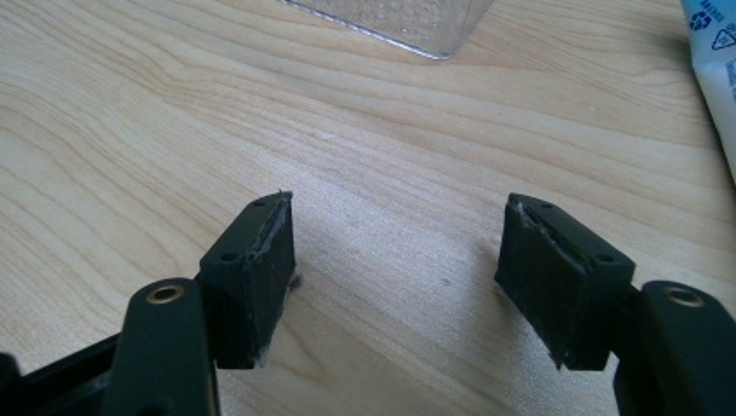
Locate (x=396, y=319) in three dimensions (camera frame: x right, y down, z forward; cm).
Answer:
(0.8, 3.0, 10.0)

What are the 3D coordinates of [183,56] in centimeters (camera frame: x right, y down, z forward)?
(-7.3, -6.1, 15.0)

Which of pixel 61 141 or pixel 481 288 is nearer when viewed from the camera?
pixel 481 288

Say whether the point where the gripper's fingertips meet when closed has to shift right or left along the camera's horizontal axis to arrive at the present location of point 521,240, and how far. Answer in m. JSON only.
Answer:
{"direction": "right", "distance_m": 0.025}

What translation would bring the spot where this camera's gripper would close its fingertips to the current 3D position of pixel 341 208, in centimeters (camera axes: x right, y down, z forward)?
(-1.7, -0.6, 0.4)

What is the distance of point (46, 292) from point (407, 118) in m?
0.120

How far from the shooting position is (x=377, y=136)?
0.130 metres

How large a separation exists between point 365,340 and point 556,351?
4.5 cm

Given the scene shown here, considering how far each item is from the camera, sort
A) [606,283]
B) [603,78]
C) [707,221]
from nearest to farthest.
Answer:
[606,283] → [707,221] → [603,78]

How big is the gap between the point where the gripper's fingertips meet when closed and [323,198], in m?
0.025

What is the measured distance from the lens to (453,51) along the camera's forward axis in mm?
147

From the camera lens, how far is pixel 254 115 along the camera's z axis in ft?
0.442

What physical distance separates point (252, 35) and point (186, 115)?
4.7 cm

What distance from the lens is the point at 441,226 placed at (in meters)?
0.114

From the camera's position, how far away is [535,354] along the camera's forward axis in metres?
0.096

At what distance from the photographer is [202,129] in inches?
5.17

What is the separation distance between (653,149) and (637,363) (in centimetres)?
9.6

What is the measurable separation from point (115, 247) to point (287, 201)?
0.060 m

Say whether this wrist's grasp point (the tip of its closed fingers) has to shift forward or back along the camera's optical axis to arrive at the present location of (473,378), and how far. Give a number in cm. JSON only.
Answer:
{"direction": "back", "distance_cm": 1.9}

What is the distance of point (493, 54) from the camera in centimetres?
15.0

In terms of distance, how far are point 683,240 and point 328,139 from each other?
0.113 meters

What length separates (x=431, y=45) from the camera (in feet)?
0.475

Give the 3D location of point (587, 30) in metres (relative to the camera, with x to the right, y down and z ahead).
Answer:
(0.093, -0.075, 0.158)

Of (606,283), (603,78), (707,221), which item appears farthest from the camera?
(603,78)

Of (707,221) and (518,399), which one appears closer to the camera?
(518,399)

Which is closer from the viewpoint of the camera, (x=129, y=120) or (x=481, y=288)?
(x=481, y=288)

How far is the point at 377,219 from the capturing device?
11.5 cm
